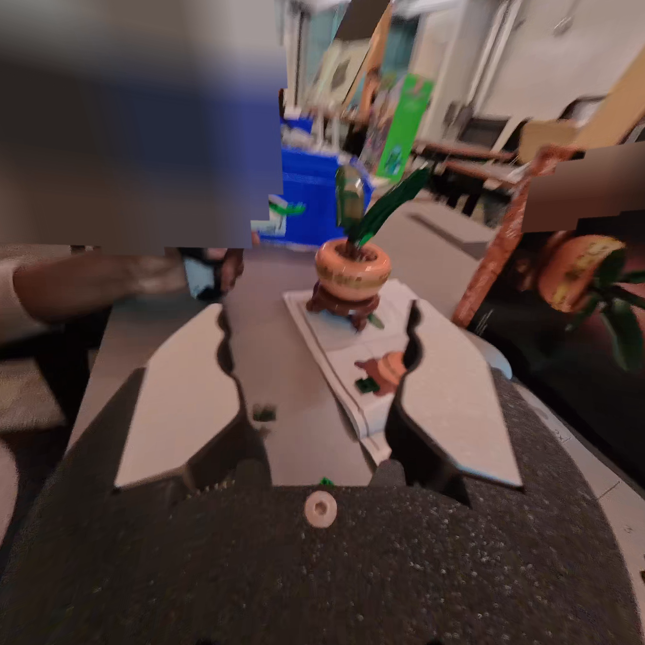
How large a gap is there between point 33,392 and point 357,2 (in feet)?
5.749

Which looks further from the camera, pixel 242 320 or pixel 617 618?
pixel 242 320

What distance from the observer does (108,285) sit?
0.858ft

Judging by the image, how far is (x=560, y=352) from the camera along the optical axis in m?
0.238

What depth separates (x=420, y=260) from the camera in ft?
1.555

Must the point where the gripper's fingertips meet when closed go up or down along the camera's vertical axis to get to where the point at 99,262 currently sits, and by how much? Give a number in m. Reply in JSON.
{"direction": "up", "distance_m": 0.046}

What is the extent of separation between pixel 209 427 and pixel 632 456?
30.5cm

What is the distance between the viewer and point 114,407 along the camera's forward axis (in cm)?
7.2

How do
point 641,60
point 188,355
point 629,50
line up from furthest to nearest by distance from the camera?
point 629,50 → point 641,60 → point 188,355

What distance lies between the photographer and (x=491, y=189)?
186.5 cm

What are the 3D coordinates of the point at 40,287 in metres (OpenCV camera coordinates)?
(-0.265, -0.033, 0.255)

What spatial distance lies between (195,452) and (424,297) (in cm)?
36.8

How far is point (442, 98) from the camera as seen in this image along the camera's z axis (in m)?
4.948

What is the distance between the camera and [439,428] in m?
0.068

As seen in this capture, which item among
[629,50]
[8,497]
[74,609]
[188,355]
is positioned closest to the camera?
[74,609]

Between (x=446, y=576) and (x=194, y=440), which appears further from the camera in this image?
(x=194, y=440)

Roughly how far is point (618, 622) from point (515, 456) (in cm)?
2.6

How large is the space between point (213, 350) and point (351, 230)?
22.6cm

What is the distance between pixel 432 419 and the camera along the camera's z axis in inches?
2.76

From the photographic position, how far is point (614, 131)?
279 mm

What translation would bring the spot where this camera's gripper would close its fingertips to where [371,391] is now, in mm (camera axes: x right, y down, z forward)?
(43, 69, 84)

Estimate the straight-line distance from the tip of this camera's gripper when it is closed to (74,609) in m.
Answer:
0.121

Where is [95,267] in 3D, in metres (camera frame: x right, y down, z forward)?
(-0.213, -0.051, 0.254)

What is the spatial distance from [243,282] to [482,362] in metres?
0.309

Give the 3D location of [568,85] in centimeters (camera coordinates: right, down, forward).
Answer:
(329.0, -317.8, 362.4)

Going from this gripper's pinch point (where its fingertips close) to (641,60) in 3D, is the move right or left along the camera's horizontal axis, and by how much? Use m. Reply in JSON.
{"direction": "right", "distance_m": 0.316}

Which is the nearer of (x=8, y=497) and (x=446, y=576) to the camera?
(x=446, y=576)
